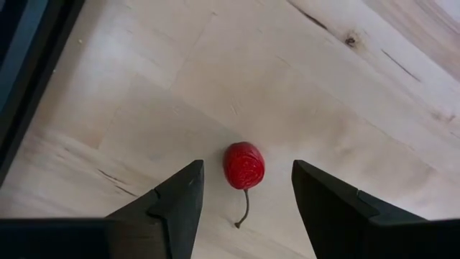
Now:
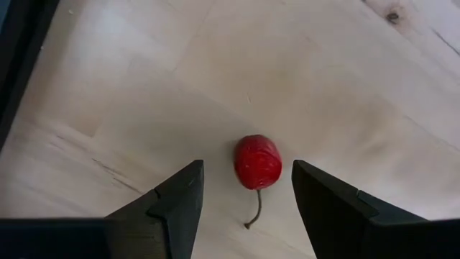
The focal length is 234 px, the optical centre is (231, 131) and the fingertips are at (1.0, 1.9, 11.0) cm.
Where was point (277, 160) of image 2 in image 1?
[261, 163]
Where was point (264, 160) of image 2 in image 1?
[249, 164]
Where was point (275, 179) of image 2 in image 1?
[259, 180]
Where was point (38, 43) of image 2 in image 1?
[51, 68]
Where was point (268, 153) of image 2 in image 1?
[252, 157]
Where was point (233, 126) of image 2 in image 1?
[221, 135]
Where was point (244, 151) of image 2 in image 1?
[232, 156]
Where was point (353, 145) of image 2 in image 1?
[325, 148]
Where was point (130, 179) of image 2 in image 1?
[130, 186]
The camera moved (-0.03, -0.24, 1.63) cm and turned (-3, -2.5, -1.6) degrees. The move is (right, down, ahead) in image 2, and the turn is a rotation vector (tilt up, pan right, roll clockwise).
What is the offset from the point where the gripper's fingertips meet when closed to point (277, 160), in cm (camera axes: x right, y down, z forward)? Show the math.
Same point in image 1: (261, 163)
Lens distortion: small
Without the rotation = (261, 163) rotated by (3, 2.5, 1.6) degrees = (270, 152)
Shift in y = 152 - 160 = -8 px, too small to triangulate
Depth ≈ 10.2 cm
Right of the camera = (x - centre x) × depth / focal length = (277 - 231) × 10.2 / 234 = 2.0 cm
Down from the camera = (y - centre y) × depth / focal length = (160 - 131) × 10.2 / 234 = 1.3 cm
Offset = (right, down, depth) - fingertips = (2.0, 1.3, 10.2) - (1.0, 1.9, 11.0) = (1.0, -0.6, -0.8) cm
Would the fingertips close on that exact spot? yes
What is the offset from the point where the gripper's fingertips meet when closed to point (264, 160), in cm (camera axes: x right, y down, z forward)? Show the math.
Same point in image 1: (249, 164)
Lens distortion: small
Without the rotation = (249, 164) rotated by (3, 2.5, 1.6) degrees = (258, 152)
Shift in y = 152 - 160 = -8 px, too small to triangulate
Depth ≈ 9.9 cm
Right of the camera = (x - centre x) × depth / focal length = (264 - 231) × 9.9 / 234 = 1.4 cm
Down from the camera = (y - centre y) × depth / focal length = (160 - 131) × 9.9 / 234 = 1.2 cm
Offset = (right, down, depth) - fingertips = (1.4, 1.2, 9.9) - (1.0, 1.9, 11.0) = (0.4, -0.7, -1.1) cm
Would the fingertips close on that exact spot? yes
